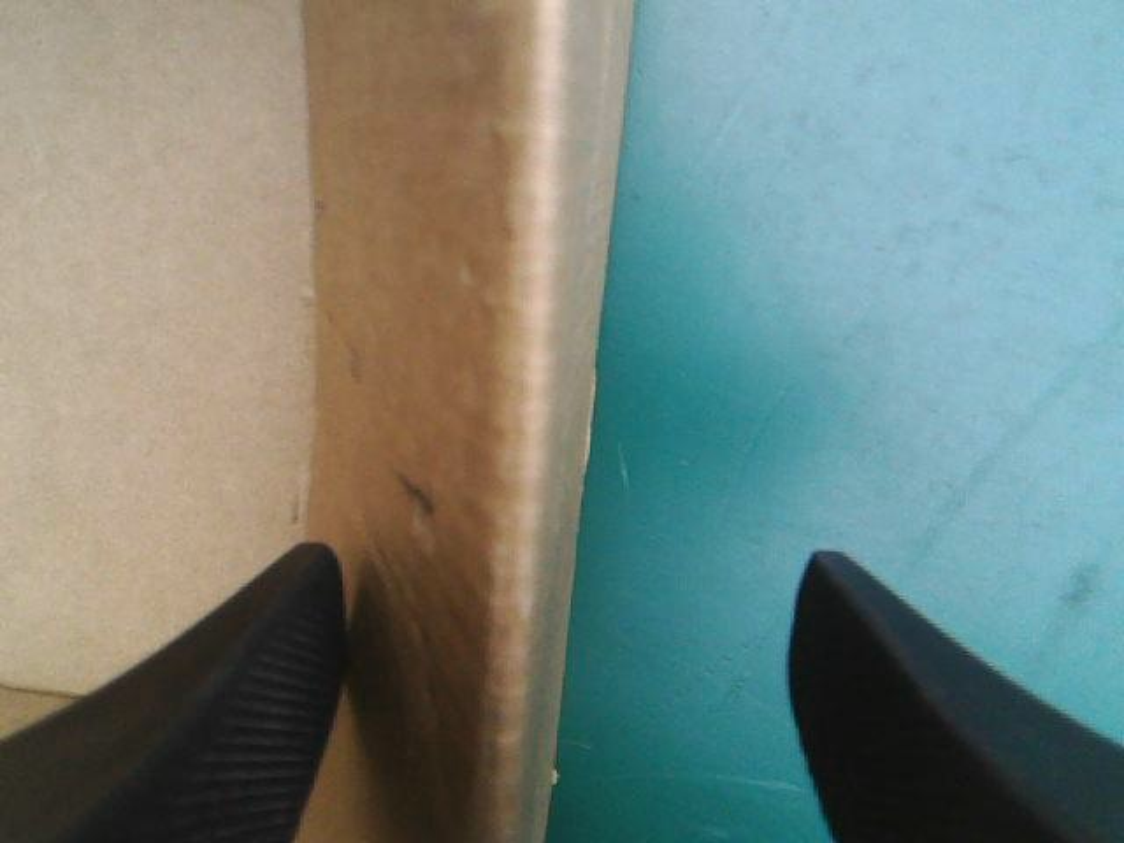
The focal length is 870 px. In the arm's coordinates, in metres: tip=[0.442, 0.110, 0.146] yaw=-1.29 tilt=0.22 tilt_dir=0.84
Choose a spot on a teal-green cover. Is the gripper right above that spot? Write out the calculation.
Teal-green cover: pixel (864, 332)
Going straight down, the gripper lands at: (569, 608)
Gap right in the picture ~ 0.050 m
Gap up in the picture ~ 0.035 m
Picture right, in the arm's axes = (cos(yaw), sin(yaw)) = (cos(-1.29), sin(-1.29)) = (0.277, -0.961)
Picture up, in the arm's axes = (-sin(yaw), cos(yaw)) = (0.961, 0.277)
Move = gap right * picture right + gap up * picture up = 0.050 * (0.277, -0.961) + 0.035 * (0.961, 0.277) = (0.047, -0.038) m
New position = tip + move = (0.442, 0.110) + (0.047, -0.038) = (0.489, 0.072) m
Distance to move = sqrt(0.047**2 + (-0.038)**2) = 0.060 m
Lined up (within 0.02 m)? 0.060 >= 0.02, so no
